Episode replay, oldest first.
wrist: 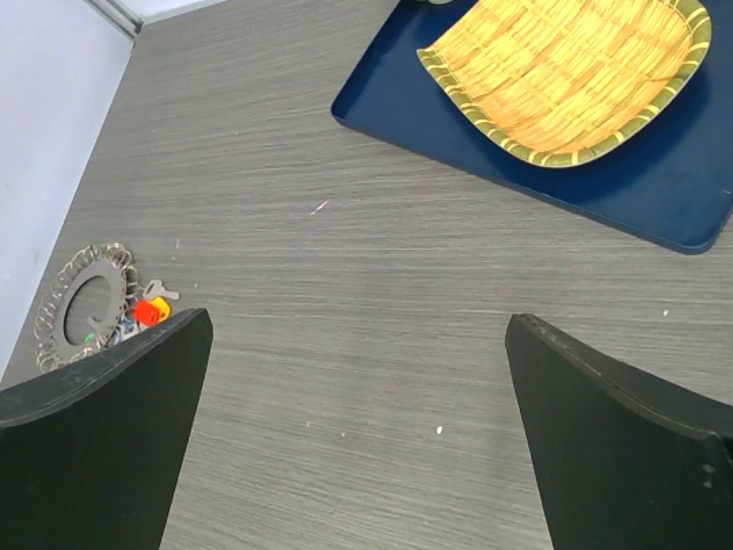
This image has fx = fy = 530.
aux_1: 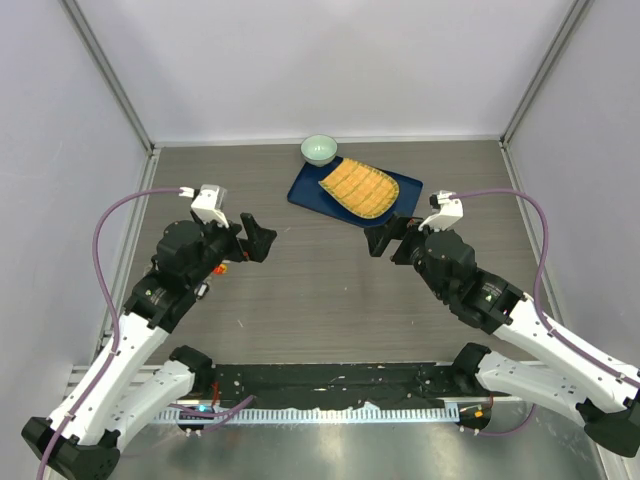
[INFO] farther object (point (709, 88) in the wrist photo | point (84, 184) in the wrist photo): Point (84, 184) in the wrist photo
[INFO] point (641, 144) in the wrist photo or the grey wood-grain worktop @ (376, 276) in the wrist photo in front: Point (641, 144) in the wrist photo
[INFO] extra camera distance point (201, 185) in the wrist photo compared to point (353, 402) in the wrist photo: 18 cm
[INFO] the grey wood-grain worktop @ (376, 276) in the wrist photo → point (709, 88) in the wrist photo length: 29 cm
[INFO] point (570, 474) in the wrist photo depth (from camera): 10 cm
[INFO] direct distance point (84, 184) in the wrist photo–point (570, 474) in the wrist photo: 78 cm
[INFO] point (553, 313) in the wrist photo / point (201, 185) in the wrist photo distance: 42 cm
